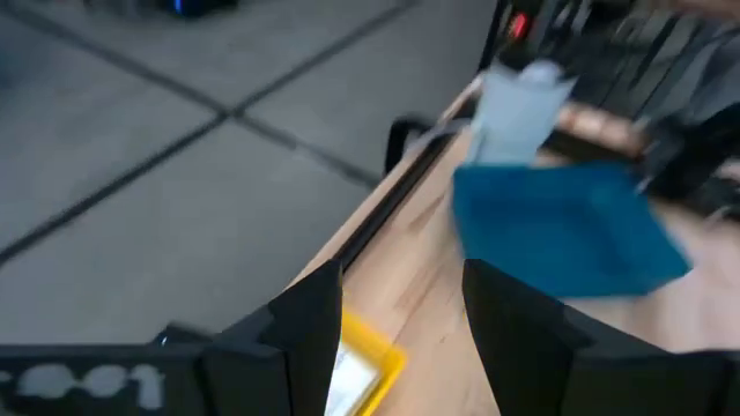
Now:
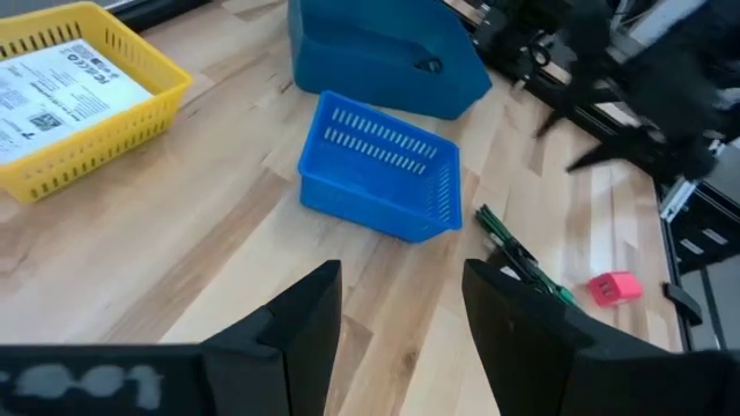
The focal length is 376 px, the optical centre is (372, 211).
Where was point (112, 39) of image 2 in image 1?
hidden
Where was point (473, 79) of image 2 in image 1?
[661, 253]
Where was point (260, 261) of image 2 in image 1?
out of view
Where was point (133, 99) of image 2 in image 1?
[358, 385]
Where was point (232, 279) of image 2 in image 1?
out of view
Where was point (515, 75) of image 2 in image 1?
[704, 207]
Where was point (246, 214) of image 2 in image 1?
out of view
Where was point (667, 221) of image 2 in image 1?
out of view
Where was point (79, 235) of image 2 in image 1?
out of view
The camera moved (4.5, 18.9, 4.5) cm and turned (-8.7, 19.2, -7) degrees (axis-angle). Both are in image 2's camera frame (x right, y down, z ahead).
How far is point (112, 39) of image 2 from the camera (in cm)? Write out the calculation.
In image 1: hidden, so can't triangulate
Depth by eye: about 31.6 cm
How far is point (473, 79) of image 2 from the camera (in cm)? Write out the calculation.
In image 1: (661, 253)
Lens distortion: small
Without the rotation = (661, 253) rotated by (8.7, -19.2, 7) degrees = (493, 215)
Disparity in y = 215 - 79 = 136 px
Pixels from centre = 215 - 211 = 4 px
Depth = (focal length * move down - pixels from centre * move ahead) / disparity = (376 * 18.9 - 4 * 4.5) / 136 = (7106.4 - 18) / 136 = 7088.4 / 136 = 52.1 cm
